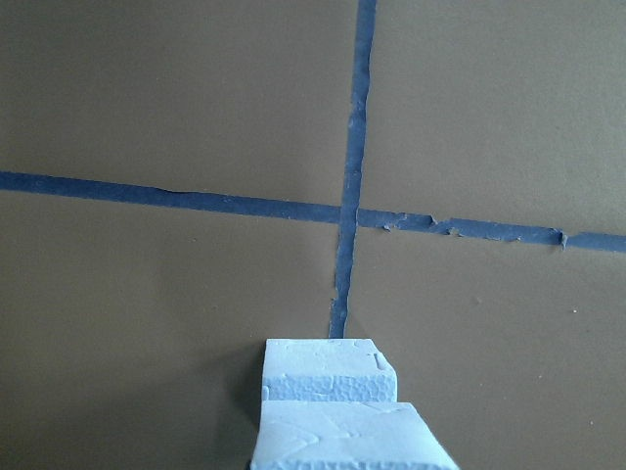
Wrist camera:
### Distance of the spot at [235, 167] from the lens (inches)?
Roughly 9.8 in

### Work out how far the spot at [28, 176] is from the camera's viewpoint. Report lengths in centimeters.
Roughly 24.0 cm

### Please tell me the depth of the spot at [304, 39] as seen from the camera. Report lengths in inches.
Roughly 9.7 in

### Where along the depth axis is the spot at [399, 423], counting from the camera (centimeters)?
Roughly 16.5 cm

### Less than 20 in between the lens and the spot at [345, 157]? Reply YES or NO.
YES

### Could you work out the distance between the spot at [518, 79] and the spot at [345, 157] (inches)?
Roughly 4.2 in

